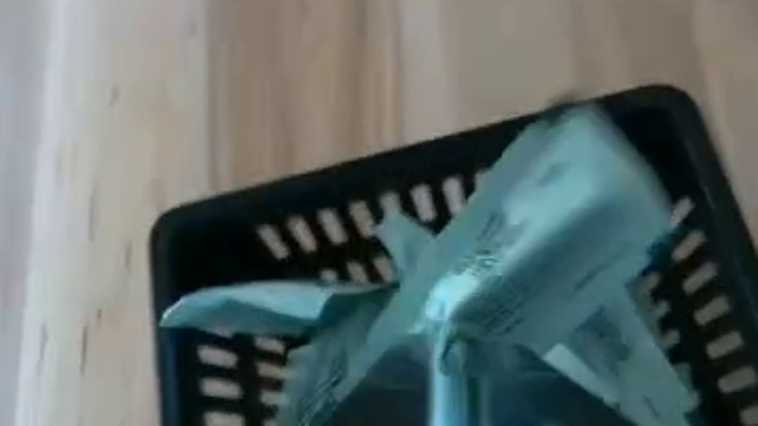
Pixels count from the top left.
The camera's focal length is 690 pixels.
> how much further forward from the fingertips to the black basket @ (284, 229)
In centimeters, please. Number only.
4.1
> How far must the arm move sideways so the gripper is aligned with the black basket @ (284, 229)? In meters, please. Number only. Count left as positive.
0.036
